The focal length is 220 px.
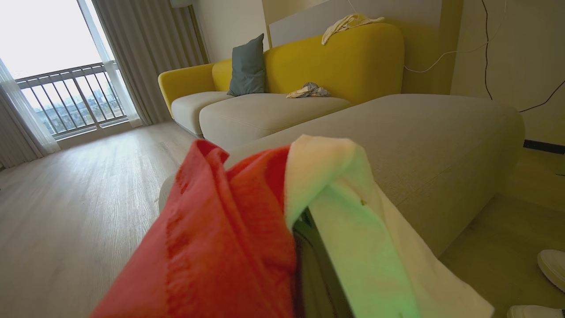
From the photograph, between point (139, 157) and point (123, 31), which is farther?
point (123, 31)

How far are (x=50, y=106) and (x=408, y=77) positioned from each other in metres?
3.80

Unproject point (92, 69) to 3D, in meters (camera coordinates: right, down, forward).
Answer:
(-2.422, -1.131, 2.704)

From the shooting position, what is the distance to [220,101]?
1.62 m

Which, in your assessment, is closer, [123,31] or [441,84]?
[441,84]

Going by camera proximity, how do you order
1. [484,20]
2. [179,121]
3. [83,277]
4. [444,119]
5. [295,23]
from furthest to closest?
[179,121], [295,23], [484,20], [83,277], [444,119]

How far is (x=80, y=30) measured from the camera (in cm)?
254.0

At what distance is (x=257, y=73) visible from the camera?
5.535ft

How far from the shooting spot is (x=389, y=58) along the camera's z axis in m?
1.04

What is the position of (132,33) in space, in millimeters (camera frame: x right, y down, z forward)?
(-1929, -1604, 2742)

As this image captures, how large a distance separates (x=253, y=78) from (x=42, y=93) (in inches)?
109.96

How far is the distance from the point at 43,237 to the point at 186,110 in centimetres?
124.6

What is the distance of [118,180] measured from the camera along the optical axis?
1521 mm

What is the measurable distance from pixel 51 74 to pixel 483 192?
3.96 metres

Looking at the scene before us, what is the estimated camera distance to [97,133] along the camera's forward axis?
112.47 inches

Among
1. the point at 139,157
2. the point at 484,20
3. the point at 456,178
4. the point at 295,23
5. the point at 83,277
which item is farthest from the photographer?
the point at 139,157

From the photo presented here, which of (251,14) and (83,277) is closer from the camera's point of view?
(83,277)

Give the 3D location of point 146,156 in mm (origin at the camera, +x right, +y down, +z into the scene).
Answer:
(-1166, -13, 1872)

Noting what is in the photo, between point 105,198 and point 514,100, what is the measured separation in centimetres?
222.8

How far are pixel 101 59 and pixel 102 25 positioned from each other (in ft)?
1.32

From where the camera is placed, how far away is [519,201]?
0.76m

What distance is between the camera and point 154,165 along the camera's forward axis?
5.474 ft

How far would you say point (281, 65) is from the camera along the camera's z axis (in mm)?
1505
